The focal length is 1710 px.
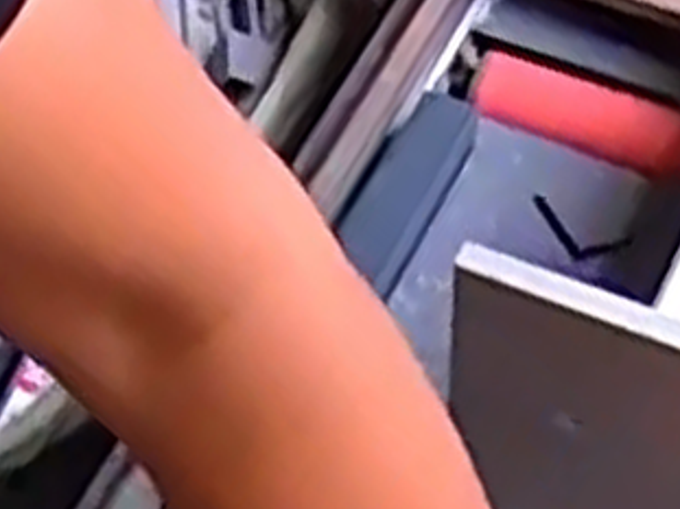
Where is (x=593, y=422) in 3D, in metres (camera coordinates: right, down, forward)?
(0.086, 0.057, 0.579)

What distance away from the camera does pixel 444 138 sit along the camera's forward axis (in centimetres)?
79.7

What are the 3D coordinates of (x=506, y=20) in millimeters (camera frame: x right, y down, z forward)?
(83, -117, 849)

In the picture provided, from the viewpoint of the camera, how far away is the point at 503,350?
568 mm

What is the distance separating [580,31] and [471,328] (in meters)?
0.306

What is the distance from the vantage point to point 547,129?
0.810 meters

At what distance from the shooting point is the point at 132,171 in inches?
15.49

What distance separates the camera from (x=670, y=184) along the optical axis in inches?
30.59

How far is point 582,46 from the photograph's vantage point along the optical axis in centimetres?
83.4

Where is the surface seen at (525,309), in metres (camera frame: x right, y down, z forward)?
(0.059, 0.018, 0.545)

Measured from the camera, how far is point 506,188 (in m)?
0.789

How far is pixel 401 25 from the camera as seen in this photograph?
83.0 centimetres

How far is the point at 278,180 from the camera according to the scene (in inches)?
16.50

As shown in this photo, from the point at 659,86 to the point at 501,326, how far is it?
29.7 cm
